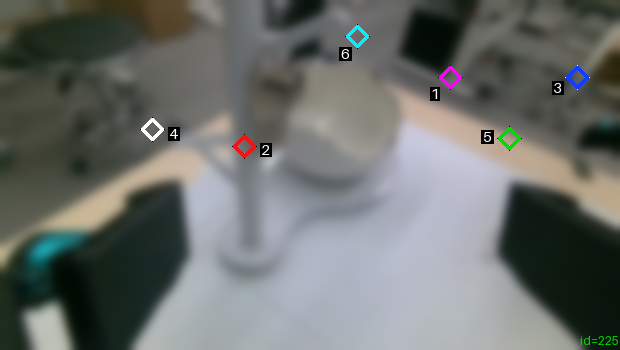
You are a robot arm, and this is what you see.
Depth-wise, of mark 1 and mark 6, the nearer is mark 1.
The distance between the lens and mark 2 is 20.0cm.
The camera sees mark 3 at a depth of 158.9cm.
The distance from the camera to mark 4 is 131.0cm.
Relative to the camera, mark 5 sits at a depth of 50.3cm.
